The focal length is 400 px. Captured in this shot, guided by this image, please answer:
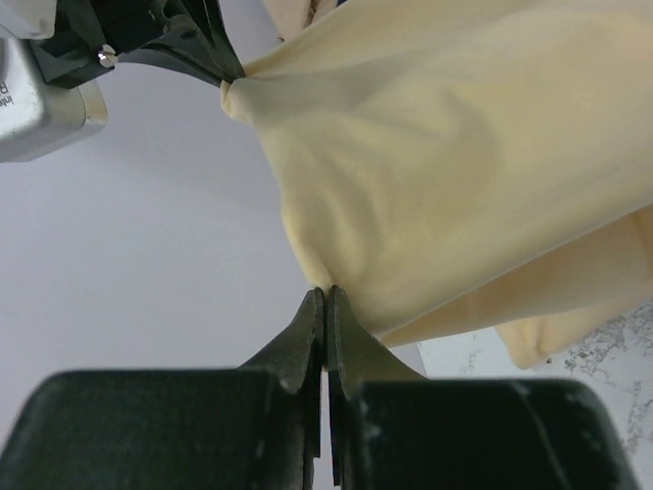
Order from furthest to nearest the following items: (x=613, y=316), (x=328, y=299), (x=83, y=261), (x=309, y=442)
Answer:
(x=83, y=261) → (x=613, y=316) → (x=328, y=299) → (x=309, y=442)

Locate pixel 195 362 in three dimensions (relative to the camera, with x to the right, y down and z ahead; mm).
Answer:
(-163, 139, 476)

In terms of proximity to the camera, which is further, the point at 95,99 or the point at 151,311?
the point at 151,311

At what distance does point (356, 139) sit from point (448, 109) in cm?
5.0

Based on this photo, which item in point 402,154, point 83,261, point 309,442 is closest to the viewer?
point 309,442

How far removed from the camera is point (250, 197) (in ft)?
1.87

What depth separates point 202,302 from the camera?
1.649 ft

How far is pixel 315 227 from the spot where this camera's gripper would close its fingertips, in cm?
4.1

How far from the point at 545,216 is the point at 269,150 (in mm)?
140

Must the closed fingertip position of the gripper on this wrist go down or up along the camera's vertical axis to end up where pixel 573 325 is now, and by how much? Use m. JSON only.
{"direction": "down", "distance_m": 0.038}

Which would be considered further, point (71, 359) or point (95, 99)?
point (71, 359)

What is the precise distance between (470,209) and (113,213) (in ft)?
1.57

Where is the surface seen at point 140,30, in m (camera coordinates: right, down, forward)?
(-0.073, -0.082, 0.150)

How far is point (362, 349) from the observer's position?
89mm

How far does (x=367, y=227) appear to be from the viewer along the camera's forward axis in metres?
0.18

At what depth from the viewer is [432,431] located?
3.1cm

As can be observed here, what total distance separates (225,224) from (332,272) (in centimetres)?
41.1

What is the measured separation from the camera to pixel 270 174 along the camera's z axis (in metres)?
0.59

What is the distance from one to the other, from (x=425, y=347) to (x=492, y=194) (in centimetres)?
38.2

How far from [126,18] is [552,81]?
0.626ft

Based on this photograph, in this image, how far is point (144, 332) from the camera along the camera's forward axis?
1.553 feet

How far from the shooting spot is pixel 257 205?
568mm

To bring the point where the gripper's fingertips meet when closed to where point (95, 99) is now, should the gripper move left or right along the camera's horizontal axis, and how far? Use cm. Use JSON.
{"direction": "left", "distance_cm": 6.7}

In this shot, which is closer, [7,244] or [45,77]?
[45,77]

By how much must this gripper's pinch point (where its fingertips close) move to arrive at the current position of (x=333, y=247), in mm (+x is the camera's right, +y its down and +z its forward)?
(2, -18, 24)

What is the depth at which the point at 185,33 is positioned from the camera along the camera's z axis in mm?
179

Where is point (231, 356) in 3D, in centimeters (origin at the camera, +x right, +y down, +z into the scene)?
(-12.4, 13.5, 48.9)
